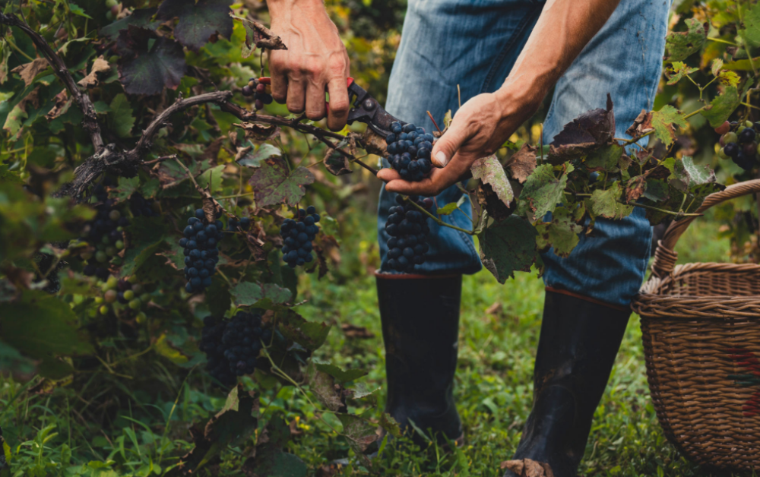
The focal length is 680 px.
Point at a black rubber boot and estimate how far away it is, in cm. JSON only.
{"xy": [422, 351], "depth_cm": 117.8}
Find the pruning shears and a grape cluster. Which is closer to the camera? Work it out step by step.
Pruning shears: at (363, 108), depth ≈ 92.7 cm
Grape cluster: at (103, 235), depth ≈ 107.6 cm
Depths: 92.7 < 107.6
Closer: pruning shears
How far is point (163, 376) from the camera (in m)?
1.296
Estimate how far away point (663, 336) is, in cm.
105.0
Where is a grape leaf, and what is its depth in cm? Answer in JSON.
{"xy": [150, 61], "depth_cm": 99.7}
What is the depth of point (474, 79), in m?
1.154
